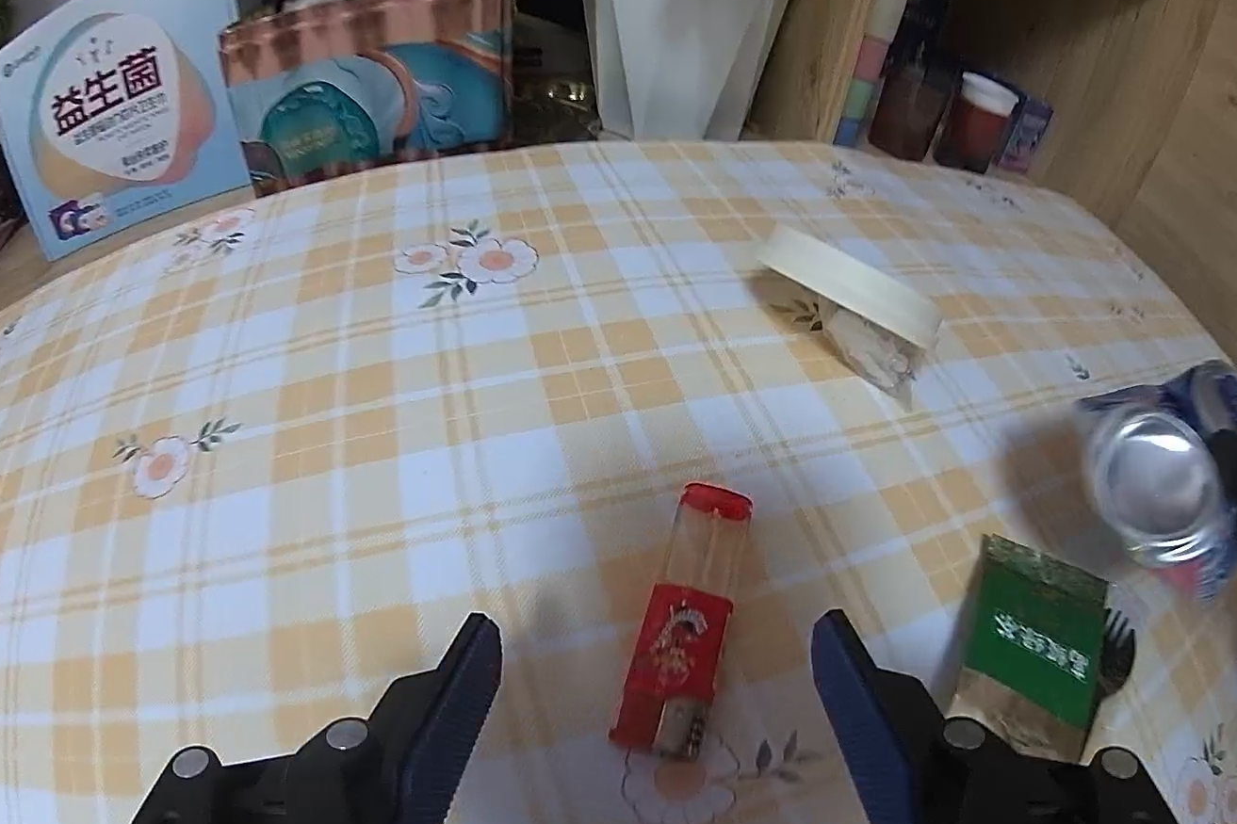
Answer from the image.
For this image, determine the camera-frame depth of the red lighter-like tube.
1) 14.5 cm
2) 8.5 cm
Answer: 1)
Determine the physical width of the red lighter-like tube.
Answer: 2.2 cm
